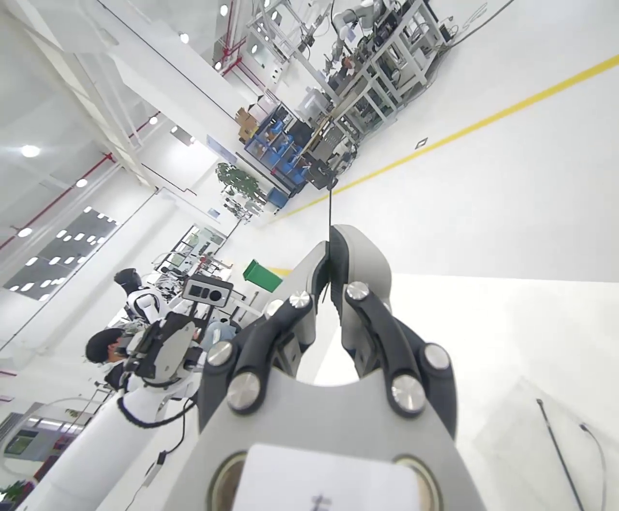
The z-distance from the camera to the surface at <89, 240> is 5.86 m.
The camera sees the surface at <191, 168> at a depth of 6.86 m.
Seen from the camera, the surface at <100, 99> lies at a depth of 4.60 m.
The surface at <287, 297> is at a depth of 0.09 m.
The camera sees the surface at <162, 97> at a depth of 4.10 m.
